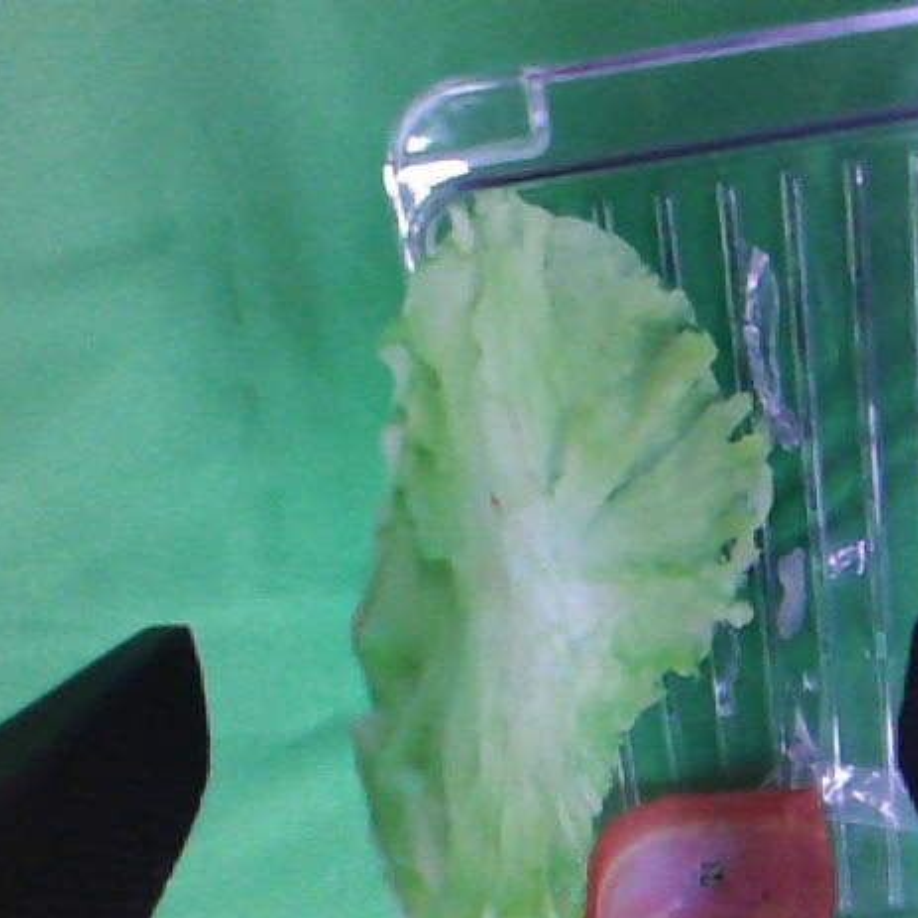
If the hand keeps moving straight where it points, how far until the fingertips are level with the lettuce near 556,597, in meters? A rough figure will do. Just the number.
0.05

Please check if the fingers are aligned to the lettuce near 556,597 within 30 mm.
Yep

